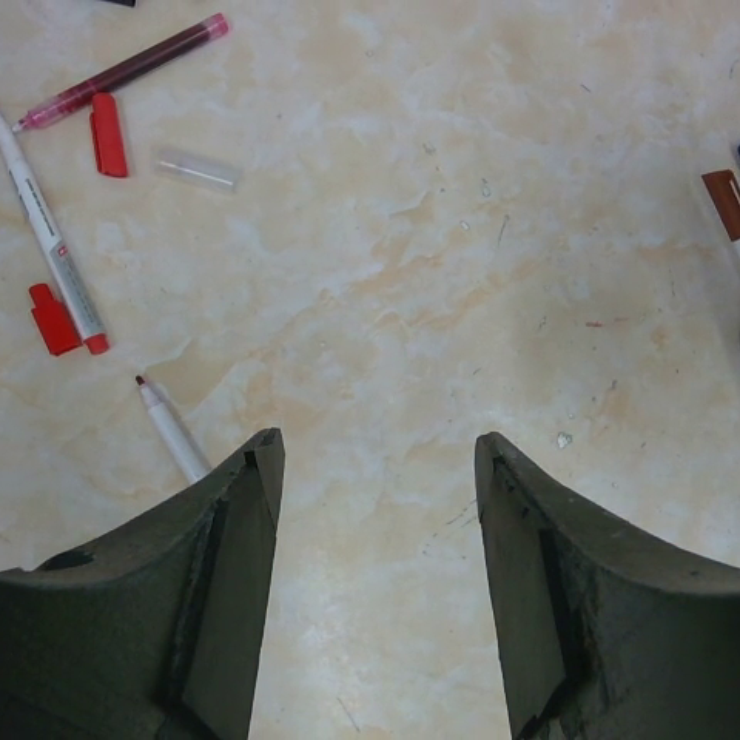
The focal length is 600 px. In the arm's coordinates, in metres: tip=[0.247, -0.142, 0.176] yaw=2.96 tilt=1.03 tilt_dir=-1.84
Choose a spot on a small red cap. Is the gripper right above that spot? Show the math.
Small red cap: pixel (104, 122)
Spot straight below the gripper: (337, 456)
Error right in the picture ~ -0.119 m
Error up in the picture ~ 0.162 m
Picture right, in the arm's axes = (cos(yaw), sin(yaw)) = (cos(2.96), sin(2.96)) = (-0.984, 0.181)
Picture up, in the arm's axes = (-sin(yaw), cos(yaw)) = (-0.181, -0.984)
Move = error right * picture right + error up * picture up = -0.119 * (-0.984, 0.181) + 0.162 * (-0.181, -0.984) = (0.088, -0.181) m
New position = tip + move = (0.247, -0.142) + (0.088, -0.181) = (0.335, -0.323) m
Distance to move = sqrt(0.088**2 + (-0.181)**2) = 0.201 m
Lined up (within 0.02 m)? 0.201 >= 0.02, so no
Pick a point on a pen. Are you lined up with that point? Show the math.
Pen: pixel (80, 307)
Spot straight below the gripper: (337, 456)
Error right in the picture ~ -0.124 m
Error up in the picture ~ 0.069 m
Picture right, in the arm's axes = (cos(yaw), sin(yaw)) = (cos(2.96), sin(2.96)) = (-0.984, 0.181)
Picture up, in the arm's axes = (-sin(yaw), cos(yaw)) = (-0.181, -0.984)
Move = error right * picture right + error up * picture up = -0.124 * (-0.984, 0.181) + 0.069 * (-0.181, -0.984) = (0.110, -0.090) m
New position = tip + move = (0.247, -0.142) + (0.110, -0.090) = (0.357, -0.232) m
Distance to move = sqrt(0.110**2 + (-0.090)**2) = 0.142 m
Lined up (within 0.02 m)? 0.142 >= 0.02, so no
